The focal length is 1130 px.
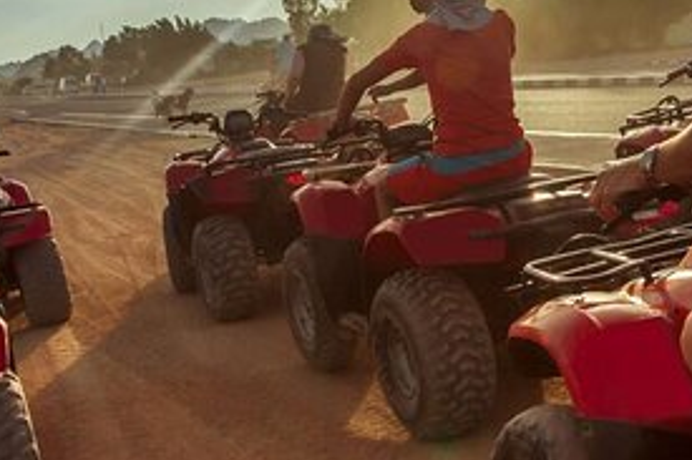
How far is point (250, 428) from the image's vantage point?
5807mm

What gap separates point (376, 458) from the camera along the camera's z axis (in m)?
5.07

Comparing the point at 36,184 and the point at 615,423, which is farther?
the point at 36,184

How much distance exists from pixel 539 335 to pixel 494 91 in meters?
2.83

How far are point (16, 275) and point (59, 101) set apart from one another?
64.3m

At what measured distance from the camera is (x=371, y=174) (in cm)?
624

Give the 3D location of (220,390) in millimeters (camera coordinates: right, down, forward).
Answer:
(-732, 941, 6581)

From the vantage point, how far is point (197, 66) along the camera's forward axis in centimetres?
7696

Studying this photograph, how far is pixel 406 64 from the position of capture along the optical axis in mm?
5732

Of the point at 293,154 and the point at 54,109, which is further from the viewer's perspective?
the point at 54,109

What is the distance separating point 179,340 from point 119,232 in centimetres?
608

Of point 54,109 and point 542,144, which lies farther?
point 54,109

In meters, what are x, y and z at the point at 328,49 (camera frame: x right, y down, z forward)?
(-0.16, -1.70, 10.72)

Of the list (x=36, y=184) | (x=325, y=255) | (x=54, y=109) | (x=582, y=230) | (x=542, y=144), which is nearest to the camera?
(x=582, y=230)

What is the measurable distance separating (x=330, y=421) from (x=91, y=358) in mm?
2605

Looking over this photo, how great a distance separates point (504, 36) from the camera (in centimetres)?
587

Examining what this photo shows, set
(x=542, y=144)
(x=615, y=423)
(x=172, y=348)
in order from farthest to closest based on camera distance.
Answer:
(x=542, y=144)
(x=172, y=348)
(x=615, y=423)

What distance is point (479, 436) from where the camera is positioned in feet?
16.7

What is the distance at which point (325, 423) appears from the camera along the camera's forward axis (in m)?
5.71

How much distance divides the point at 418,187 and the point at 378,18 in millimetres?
49985

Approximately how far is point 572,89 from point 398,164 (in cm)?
2135

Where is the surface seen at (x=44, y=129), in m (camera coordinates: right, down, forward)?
(-10.42, -3.46, 39.58)

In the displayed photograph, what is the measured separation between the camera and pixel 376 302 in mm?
5204
